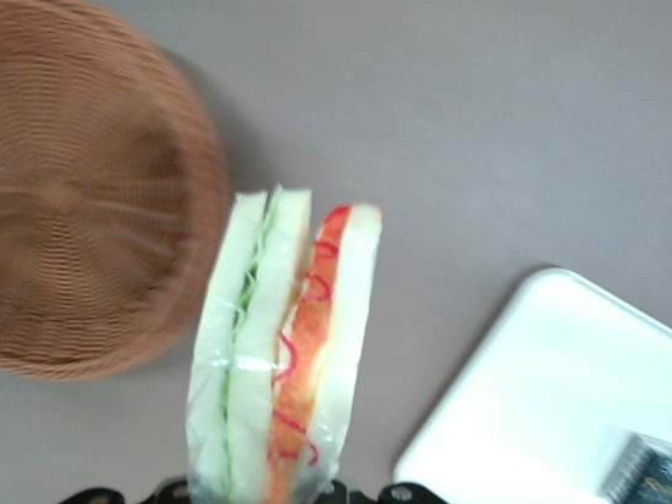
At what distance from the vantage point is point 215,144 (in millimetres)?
374

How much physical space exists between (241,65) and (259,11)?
4.2 cm

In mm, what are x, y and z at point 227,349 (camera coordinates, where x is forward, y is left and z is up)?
(111, 26, -23)

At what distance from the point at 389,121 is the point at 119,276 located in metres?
0.261

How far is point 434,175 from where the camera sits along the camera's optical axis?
39.3 cm

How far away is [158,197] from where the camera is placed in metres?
0.383

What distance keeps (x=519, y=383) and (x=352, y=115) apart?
0.920ft

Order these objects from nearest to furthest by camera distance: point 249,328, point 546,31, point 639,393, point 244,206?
1. point 249,328
2. point 244,206
3. point 546,31
4. point 639,393

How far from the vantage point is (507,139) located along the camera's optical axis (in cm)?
38.6

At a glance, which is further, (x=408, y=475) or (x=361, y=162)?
(x=408, y=475)

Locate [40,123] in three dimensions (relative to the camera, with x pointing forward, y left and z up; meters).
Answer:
(0.373, 0.235, 0.102)

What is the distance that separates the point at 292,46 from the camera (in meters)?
0.373

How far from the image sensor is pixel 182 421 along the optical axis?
44.6cm

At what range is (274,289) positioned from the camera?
119 millimetres

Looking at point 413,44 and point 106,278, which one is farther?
point 106,278

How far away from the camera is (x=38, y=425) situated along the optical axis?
1.476 ft

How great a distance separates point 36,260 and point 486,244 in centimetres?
38.6

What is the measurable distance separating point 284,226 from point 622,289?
0.384 metres

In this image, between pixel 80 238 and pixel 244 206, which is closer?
pixel 244 206

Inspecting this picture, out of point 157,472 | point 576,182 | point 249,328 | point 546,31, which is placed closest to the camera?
point 249,328

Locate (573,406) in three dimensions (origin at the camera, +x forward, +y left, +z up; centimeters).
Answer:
(43.3, -21.8, -14.3)

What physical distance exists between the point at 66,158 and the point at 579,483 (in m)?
0.546

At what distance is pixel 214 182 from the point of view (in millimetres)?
346
